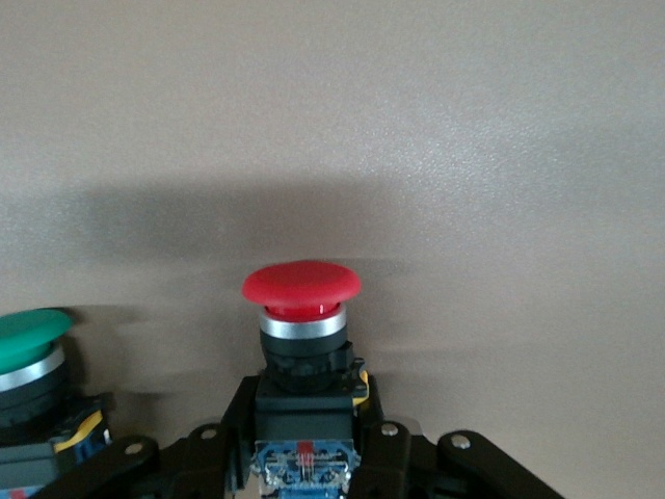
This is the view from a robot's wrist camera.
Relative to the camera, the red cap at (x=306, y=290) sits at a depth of 5 inches.
